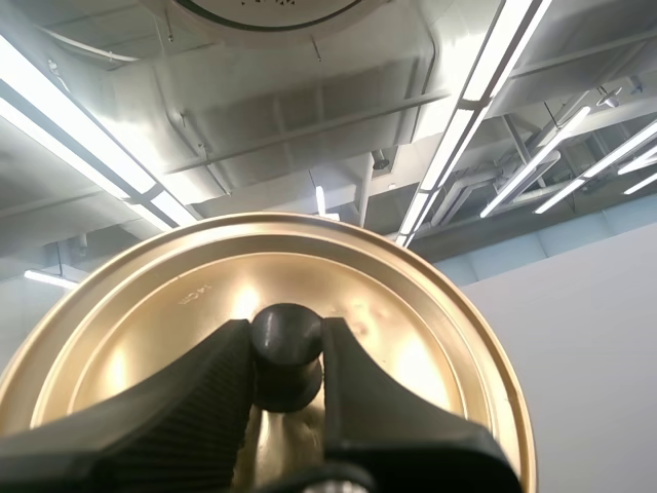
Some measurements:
real distance pixel column 10, row 314 to pixel column 633, row 71:
464cm.
pixel column 580, row 174 range from camera:
424cm.
larger camera distance pixel column 233, row 201 or pixel column 633, row 71:
Pixel column 233, row 201.
pixel column 266, row 129 range from camera:
184cm.
farther target (pixel column 10, row 314, pixel column 428, row 82):
Pixel column 10, row 314.
pixel column 172, row 176 z-depth:
194cm.
pixel column 428, row 82 distance from pixel column 172, row 176:
131cm.
